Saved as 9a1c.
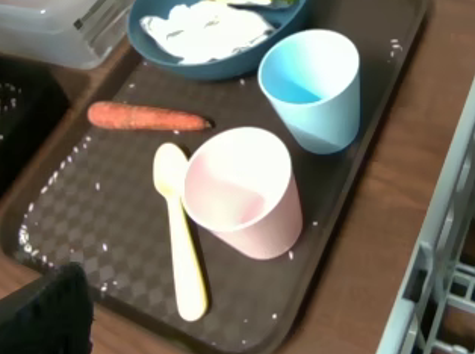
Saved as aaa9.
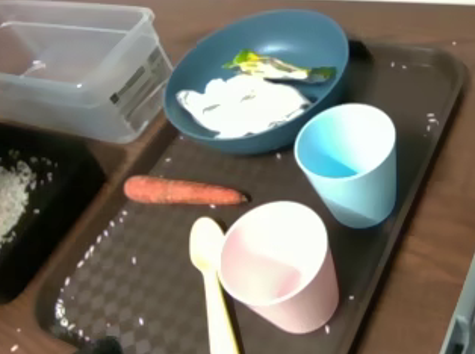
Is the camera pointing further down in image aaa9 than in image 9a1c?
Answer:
no
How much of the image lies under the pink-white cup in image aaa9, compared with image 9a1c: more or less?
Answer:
less
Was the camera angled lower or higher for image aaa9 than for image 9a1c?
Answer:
higher
